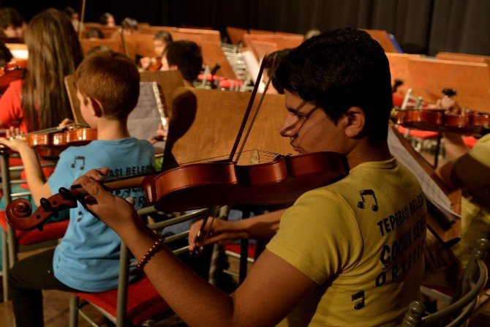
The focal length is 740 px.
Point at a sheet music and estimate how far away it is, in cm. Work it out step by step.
Location: (421, 176)
Edge pixels: (388, 128), (455, 218)
Apparent size = sqrt((455 - 388)^2 + (218 - 128)^2) = 112 px
Actual size ≈ 25.0 cm
Depth = focal length * actual size / apparent size = 740 * 25.0 / 112 = 165.2 cm
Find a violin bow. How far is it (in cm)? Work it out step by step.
Location: (240, 132)
Edge pixels: (198, 240), (274, 55)
Apparent size = sqrt((274 - 198)^2 + (240 - 55)^2) = 200 px
Actual size ≈ 39.9 cm
Depth = focal length * actual size / apparent size = 740 * 39.9 / 200 = 147.6 cm
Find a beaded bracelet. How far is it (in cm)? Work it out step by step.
Location: (151, 252)
Edge pixels: (137, 268), (164, 237)
Apparent size = sqrt((164 - 137)^2 + (268 - 237)^2) = 41 px
Actual size ≈ 6.6 cm
Depth = focal length * actual size / apparent size = 740 * 6.6 / 41 = 119.1 cm
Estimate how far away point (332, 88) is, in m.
1.20
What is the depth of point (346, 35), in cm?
121.4
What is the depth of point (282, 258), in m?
1.11
